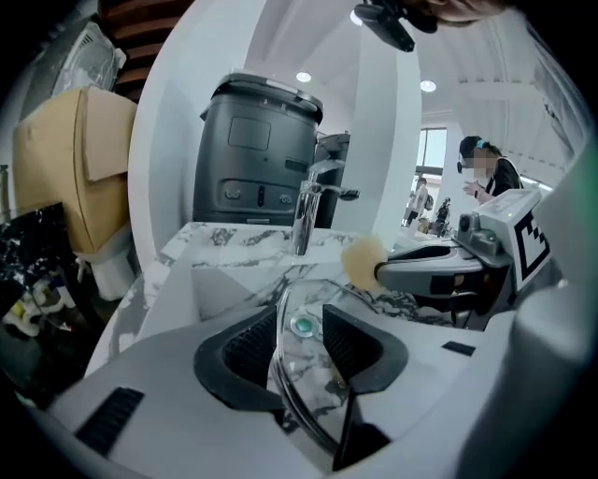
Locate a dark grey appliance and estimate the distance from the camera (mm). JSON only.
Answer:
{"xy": [257, 155], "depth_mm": 519}

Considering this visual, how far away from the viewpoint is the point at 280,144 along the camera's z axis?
545mm

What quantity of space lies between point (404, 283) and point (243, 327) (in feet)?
0.46

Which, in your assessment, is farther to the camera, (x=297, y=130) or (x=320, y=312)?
(x=297, y=130)

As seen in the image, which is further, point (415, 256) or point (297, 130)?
point (297, 130)

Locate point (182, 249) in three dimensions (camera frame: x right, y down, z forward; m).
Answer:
(-0.149, 0.015, 0.152)

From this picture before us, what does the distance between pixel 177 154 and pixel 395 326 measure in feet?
2.91

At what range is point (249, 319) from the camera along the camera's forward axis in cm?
8.1

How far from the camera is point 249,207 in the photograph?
0.58 metres

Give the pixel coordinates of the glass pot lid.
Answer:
(301, 367)

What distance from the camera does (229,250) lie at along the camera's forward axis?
10.15 inches

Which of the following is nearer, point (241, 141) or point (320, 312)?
point (320, 312)

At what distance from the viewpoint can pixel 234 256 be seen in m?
0.24

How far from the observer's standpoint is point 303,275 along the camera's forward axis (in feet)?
0.90

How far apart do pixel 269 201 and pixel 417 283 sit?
0.60m

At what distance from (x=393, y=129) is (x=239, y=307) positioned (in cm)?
70.8

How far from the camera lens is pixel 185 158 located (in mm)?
595

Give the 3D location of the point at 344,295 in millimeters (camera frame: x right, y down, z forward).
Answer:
(126, 156, 358)

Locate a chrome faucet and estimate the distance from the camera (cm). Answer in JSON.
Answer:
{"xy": [306, 210], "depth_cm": 26.2}

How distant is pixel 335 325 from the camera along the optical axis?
86 mm
